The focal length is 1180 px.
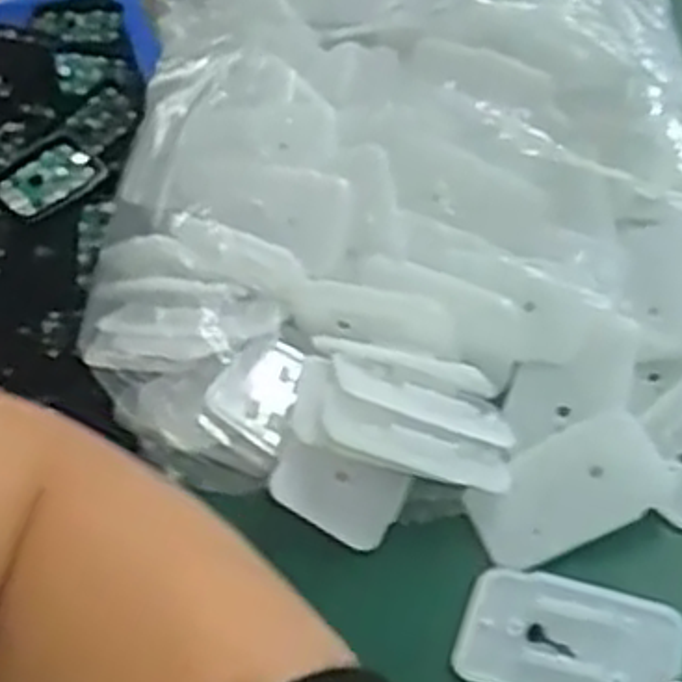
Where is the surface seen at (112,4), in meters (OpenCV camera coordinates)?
(-0.174, -0.256, 0.903)

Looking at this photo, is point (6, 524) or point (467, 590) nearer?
point (6, 524)

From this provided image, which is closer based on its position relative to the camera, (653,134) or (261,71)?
(653,134)

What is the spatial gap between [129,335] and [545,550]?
176 millimetres

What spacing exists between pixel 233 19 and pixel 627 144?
224mm

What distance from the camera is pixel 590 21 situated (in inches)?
20.49

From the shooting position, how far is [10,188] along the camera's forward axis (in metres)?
0.760

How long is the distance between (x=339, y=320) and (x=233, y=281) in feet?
0.146

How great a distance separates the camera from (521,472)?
1.402ft

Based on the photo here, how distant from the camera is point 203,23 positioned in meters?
0.602

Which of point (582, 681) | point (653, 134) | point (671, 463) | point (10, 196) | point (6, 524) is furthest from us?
point (10, 196)

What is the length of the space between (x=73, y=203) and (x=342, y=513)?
0.434 meters

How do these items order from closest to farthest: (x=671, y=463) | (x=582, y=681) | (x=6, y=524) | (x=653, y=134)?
(x=6, y=524) → (x=582, y=681) → (x=671, y=463) → (x=653, y=134)

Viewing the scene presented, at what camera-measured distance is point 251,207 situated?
1.570 ft

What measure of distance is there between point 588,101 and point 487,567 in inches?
7.96

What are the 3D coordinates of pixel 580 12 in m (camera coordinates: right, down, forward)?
(0.111, -0.153, 0.532)

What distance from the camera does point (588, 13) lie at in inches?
20.79

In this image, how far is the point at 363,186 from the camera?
1.581 ft

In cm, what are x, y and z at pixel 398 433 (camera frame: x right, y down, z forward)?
(2.0, 3.2, 41.4)

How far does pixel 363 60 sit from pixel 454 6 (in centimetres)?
5.1

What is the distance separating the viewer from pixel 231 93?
1.694ft

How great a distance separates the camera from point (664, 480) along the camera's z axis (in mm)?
409

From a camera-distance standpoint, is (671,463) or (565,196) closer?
(671,463)
